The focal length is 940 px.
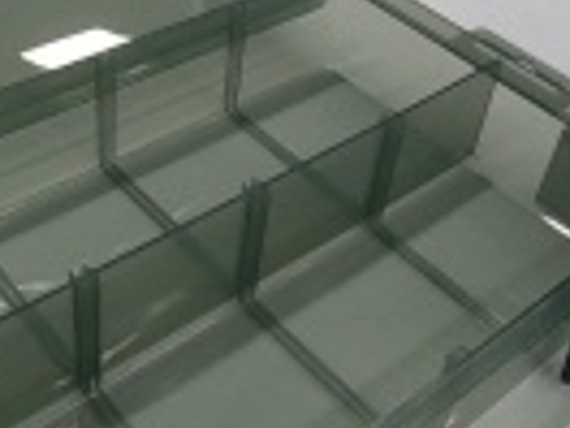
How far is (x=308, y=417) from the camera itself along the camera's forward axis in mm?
229

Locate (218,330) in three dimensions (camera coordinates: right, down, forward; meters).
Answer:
(-0.018, 0.030, 0.243)

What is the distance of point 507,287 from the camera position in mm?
267

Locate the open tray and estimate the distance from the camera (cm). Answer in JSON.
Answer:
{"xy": [248, 274], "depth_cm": 24.4}

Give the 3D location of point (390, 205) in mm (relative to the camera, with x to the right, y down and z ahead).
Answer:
(31, -3, 283)

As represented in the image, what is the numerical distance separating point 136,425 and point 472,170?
13.8 centimetres

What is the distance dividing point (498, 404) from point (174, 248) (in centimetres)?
9.1

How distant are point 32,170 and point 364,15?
0.119 meters

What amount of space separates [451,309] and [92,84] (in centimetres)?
11.7

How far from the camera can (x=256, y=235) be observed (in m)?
0.236

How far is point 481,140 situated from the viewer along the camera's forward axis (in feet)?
0.963

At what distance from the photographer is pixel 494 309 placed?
261mm

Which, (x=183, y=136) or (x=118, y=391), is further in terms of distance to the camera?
(x=183, y=136)

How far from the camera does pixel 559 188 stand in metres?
0.280

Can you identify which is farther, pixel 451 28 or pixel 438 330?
pixel 451 28

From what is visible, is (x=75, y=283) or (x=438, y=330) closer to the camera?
(x=75, y=283)

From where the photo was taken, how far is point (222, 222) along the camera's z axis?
0.734 feet

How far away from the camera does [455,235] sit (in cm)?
27.9
